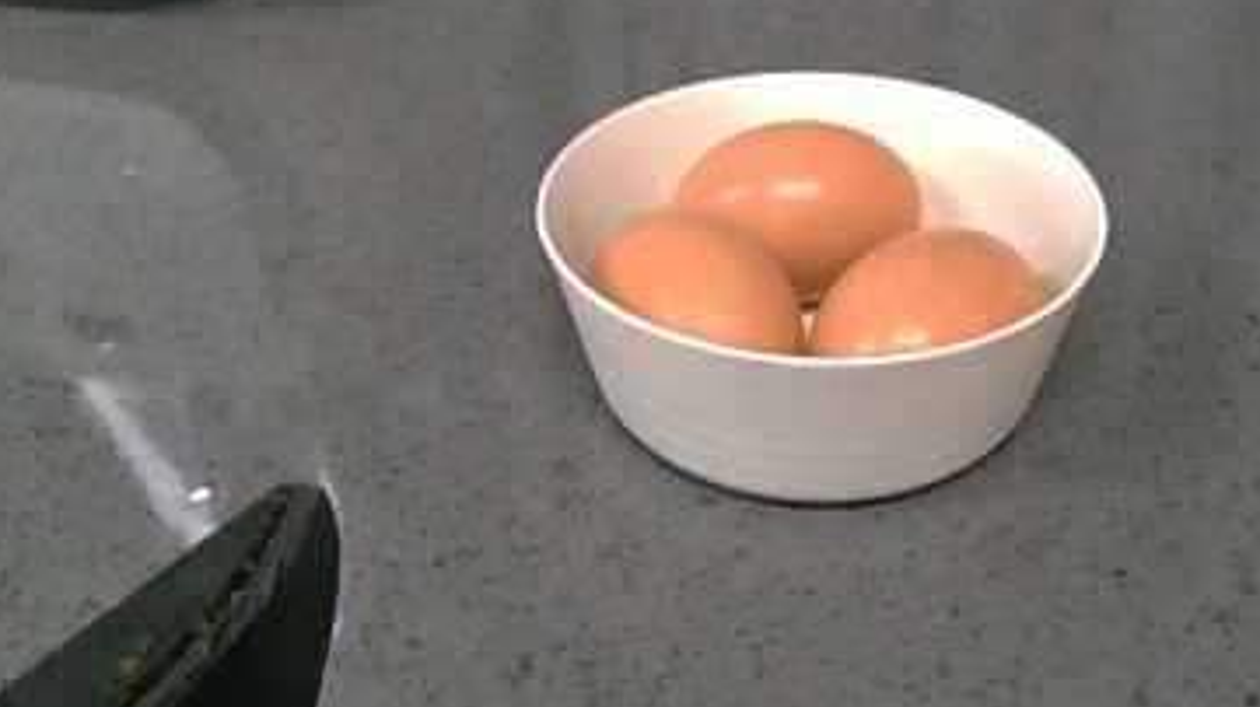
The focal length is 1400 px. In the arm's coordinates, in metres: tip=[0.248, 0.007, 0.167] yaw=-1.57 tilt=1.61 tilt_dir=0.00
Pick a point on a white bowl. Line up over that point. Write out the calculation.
White bowl: at (820, 379)
Where the gripper would land: below the picture
Error right in the picture ≈ 0.000 m
Error up in the picture ≈ 0.125 m
Picture right, in the arm's axes = (cos(yaw), sin(yaw)) = (cos(-1.57), sin(-1.57)) = (0.001, -1.000)
Picture up, in the arm's axes = (-sin(yaw), cos(yaw)) = (1.000, 0.001)
Move = error right * picture right + error up * picture up = 0.000 * (0.001, -1.000) + 0.125 * (1.000, 0.001) = (0.125, 0.000) m
New position = tip + move = (0.248, 0.007) + (0.125, 0.000) = (0.373, 0.007) m
Distance to move = sqrt(0.125^2 + 0.000^2) = 0.125 m
Lined up before moving (within 0.02 m)? 0.125 >= 0.02, so no
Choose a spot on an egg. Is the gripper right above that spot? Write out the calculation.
Egg: at (792, 194)
Where the gripper would land: below the picture
Error right in the picture ≈ -0.003 m
Error up in the picture ≈ 0.193 m
Picture right, in the arm's axes = (cos(yaw), sin(yaw)) = (cos(-1.57), sin(-1.57)) = (0.001, -1.000)
Picture up, in the arm's axes = (-sin(yaw), cos(yaw)) = (1.000, 0.001)
Move = error right * picture right + error up * picture up = -0.003 * (0.001, -1.000) + 0.193 * (1.000, 0.001) = (0.193, 0.003) m
New position = tip + move = (0.248, 0.007) + (0.193, 0.003) = (0.441, 0.010) m
Distance to move = sqrt(0.193^2 + 0.003^2) = 0.193 m
Lined up (within 0.02 m)? 0.193 >= 0.02, so no
